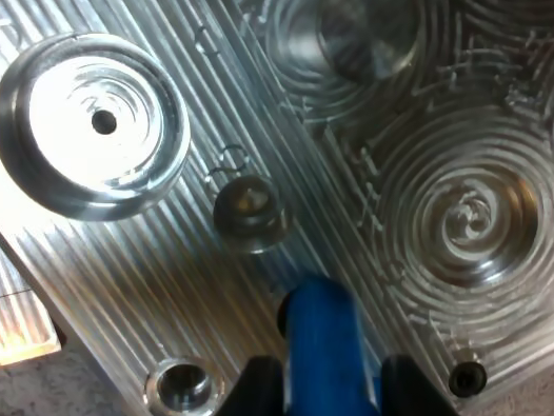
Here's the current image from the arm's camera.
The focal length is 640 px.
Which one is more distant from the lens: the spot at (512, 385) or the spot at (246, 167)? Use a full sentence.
For the spot at (512, 385) versus the spot at (246, 167), the deeper object is the spot at (512, 385).
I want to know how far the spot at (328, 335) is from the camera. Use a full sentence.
From the look of it, the spot at (328, 335) is 12.3 centimeters from the camera.
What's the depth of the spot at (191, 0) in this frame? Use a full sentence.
In this image, the depth of the spot at (191, 0) is roughly 13.8 centimeters.
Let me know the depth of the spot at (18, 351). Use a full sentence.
Measured from the camera, the spot at (18, 351) is 18.2 centimeters away.
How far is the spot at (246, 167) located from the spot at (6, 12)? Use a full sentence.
The real-world distance between the spot at (246, 167) and the spot at (6, 12) is approximately 5.9 centimeters.
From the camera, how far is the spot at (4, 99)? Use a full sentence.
The spot at (4, 99) sits 14.0 centimeters from the camera.
